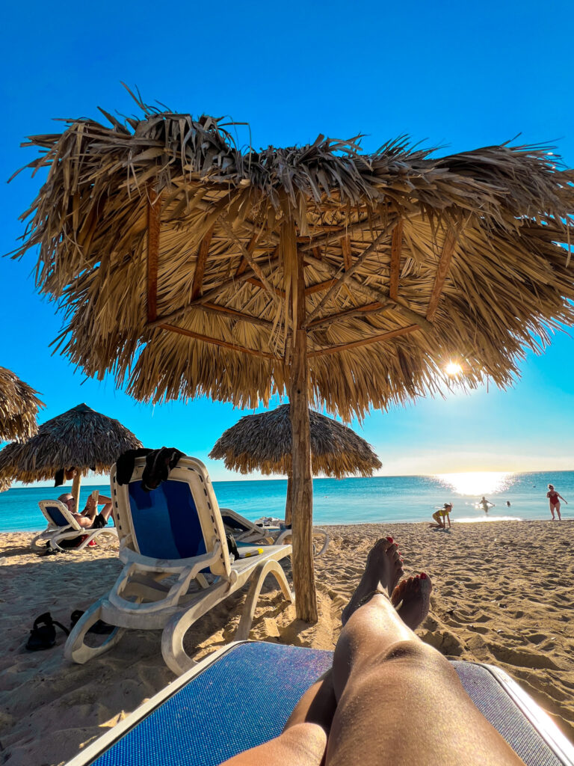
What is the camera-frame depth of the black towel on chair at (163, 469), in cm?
218.9
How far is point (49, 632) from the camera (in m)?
2.23
